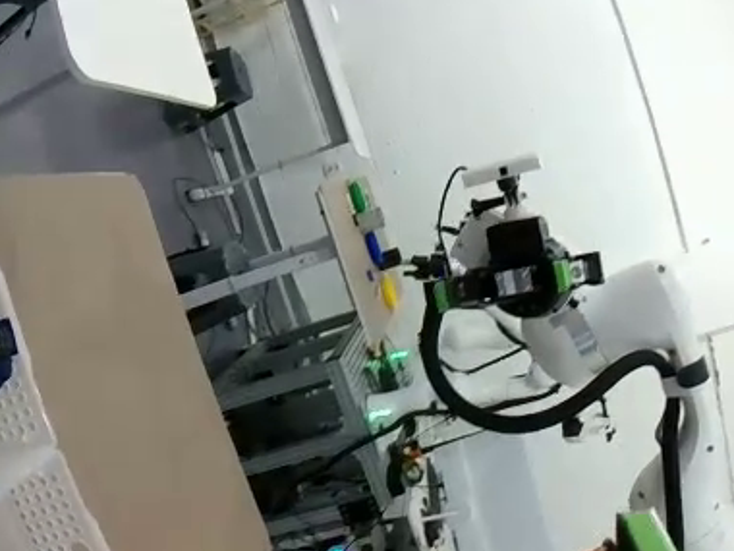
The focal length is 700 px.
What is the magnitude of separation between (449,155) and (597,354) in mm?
3542

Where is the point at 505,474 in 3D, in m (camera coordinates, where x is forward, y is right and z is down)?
(2.310, 0.474, 0.680)

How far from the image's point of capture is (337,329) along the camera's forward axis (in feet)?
9.584

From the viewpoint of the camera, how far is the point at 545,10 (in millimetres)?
3948

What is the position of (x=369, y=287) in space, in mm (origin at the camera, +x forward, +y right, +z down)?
(2472, 10, 40)

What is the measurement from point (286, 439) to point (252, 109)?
2.226 metres

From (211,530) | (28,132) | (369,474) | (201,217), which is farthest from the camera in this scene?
(201,217)

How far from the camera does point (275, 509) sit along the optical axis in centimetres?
260.6

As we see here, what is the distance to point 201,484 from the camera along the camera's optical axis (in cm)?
87.9

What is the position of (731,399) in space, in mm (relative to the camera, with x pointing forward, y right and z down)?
(4123, 2386, 770)

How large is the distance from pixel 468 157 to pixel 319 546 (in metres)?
2.469

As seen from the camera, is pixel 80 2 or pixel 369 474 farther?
pixel 369 474

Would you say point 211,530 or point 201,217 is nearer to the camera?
point 211,530

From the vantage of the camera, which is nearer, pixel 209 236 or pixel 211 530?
pixel 211 530

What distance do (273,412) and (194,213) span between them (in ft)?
4.099

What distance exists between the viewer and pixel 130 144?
9.665 feet

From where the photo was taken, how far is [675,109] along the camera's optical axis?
3.923 m

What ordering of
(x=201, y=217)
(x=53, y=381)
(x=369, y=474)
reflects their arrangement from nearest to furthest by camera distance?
(x=53, y=381), (x=369, y=474), (x=201, y=217)

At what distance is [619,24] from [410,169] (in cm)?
156.7

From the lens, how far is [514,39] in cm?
400.0

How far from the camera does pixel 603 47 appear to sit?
393.3cm

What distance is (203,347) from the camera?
116.04 inches

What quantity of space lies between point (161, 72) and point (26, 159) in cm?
123.8
